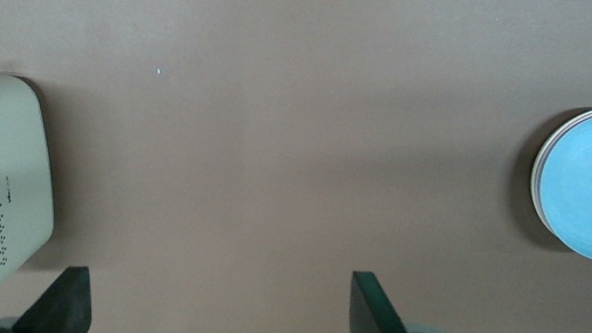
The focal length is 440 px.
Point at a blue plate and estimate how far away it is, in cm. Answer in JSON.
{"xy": [570, 175], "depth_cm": 59.6}
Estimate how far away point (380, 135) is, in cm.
60.9
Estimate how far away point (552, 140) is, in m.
0.576
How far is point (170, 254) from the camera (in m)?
0.647
